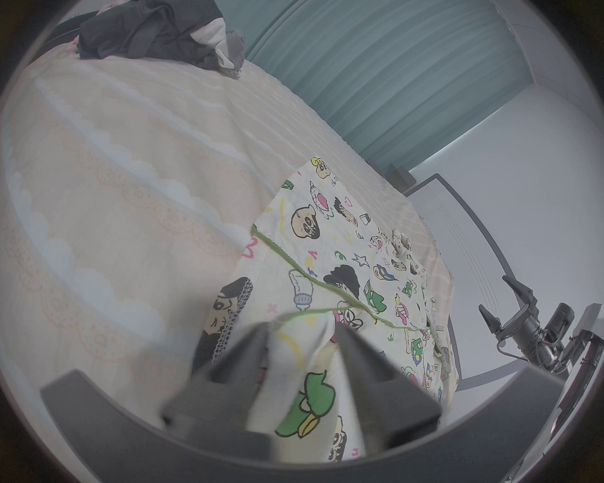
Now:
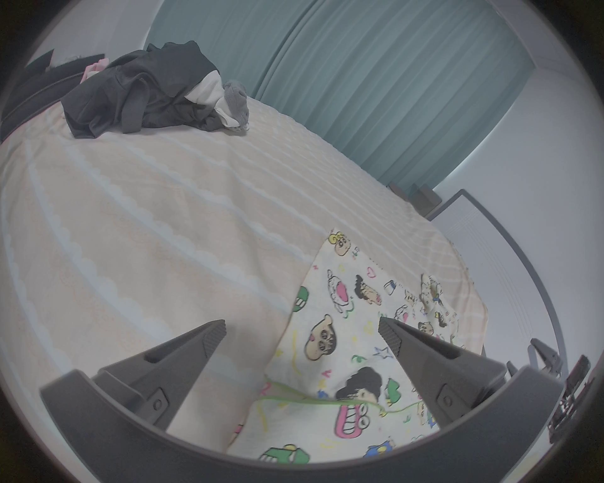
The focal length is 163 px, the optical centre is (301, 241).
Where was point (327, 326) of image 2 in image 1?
[310, 216]
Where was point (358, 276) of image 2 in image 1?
[336, 198]
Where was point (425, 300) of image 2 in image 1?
[397, 245]
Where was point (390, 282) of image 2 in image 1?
[365, 215]
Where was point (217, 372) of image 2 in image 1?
[196, 216]
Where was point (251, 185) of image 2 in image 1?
[242, 108]
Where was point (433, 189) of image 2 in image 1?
[409, 170]
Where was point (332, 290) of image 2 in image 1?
[314, 195]
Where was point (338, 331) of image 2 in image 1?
[320, 225]
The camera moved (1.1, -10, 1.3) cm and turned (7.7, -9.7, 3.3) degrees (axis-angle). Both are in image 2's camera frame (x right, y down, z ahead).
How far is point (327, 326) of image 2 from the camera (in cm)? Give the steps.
Same point in image 1: (310, 216)
Lens distortion: too large to triangulate
Estimated depth ≈ 16.9 cm
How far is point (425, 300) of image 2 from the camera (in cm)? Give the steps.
Same point in image 1: (397, 245)
Lens distortion: too large to triangulate
Estimated depth ≈ 32.8 cm
